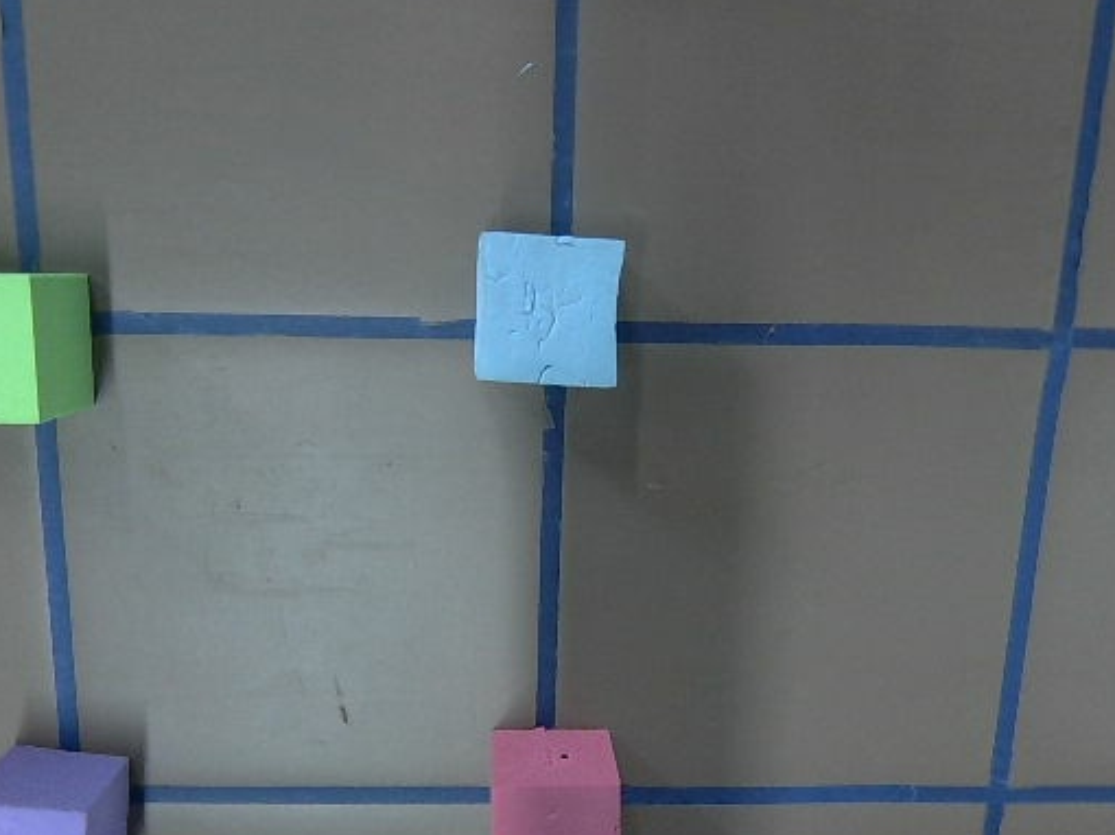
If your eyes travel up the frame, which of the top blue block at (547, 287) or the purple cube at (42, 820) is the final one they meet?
The top blue block
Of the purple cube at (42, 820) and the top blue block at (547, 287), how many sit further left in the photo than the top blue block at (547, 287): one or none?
One
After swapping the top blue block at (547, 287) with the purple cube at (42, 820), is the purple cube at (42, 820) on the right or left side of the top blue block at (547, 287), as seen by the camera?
Right
